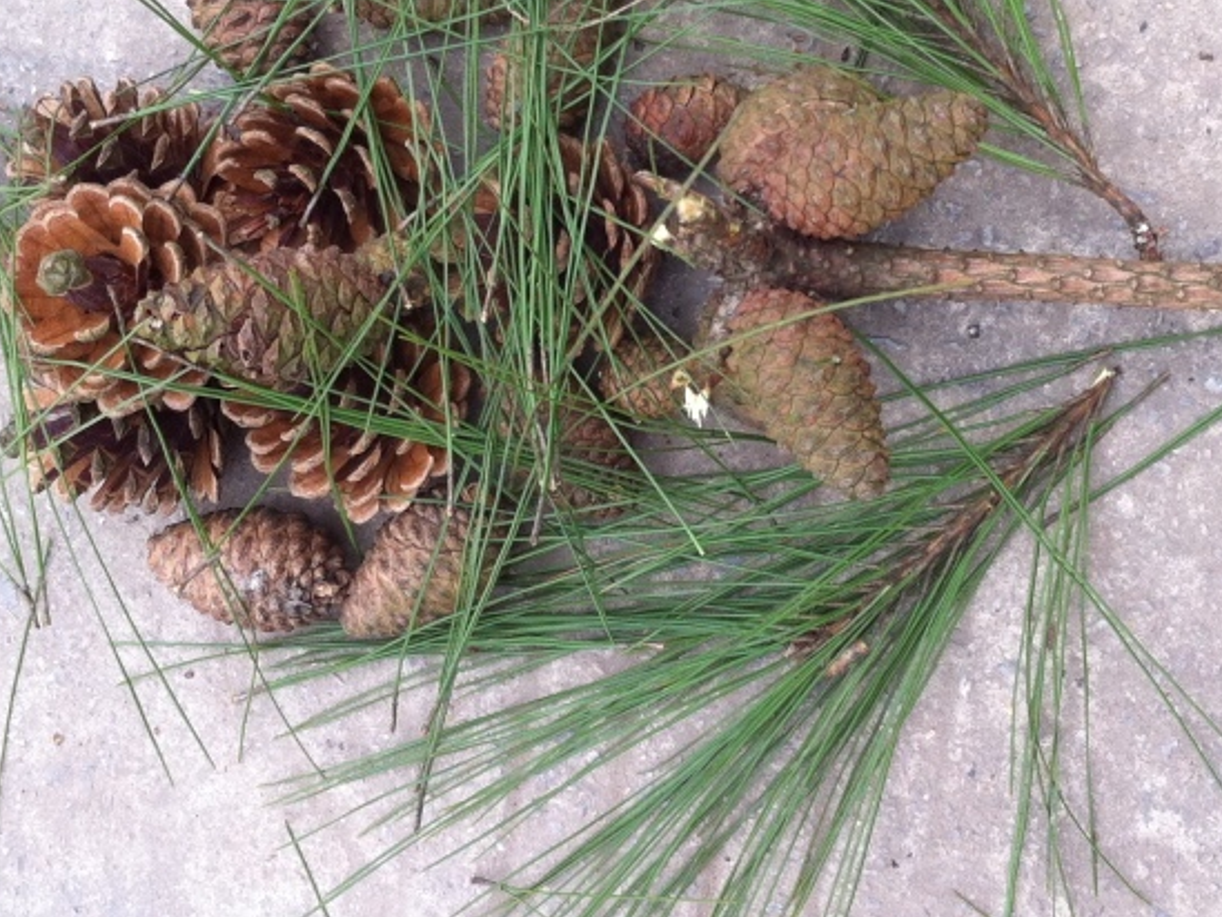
Say the depth of the point at (1100, 14). Use cm. Answer in JSON.
=> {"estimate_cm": 51.9}
How much more distant than the pine cone at (842, 150) is the point at (1171, 566) (cm)? Answer in JSON.
=> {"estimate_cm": 7.4}
How far is the point at (956, 742) from where the picture was taken (cm)? Answer in JSON.
=> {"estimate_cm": 53.0}
Distance from the pine cone at (842, 150) to the point at (1171, 566) (cm)? Answer in JSON.
=> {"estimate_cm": 16.7}
Does the point at (1158, 577) lie beyond 100 centimeters of the camera? Answer in JSON.
=> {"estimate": false}
